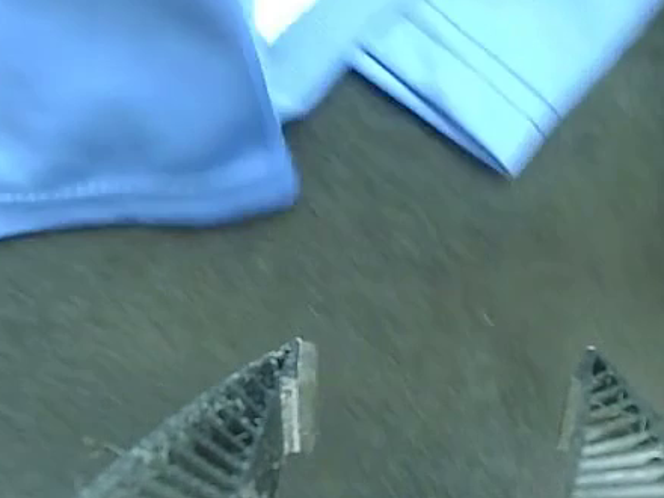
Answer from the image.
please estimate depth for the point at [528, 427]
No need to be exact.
approx. 19 cm
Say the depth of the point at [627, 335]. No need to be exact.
approx. 19 cm
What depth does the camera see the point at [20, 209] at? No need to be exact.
approx. 18 cm
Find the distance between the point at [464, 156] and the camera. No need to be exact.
approx. 18 cm
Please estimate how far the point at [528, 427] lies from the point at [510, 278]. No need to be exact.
approx. 4 cm
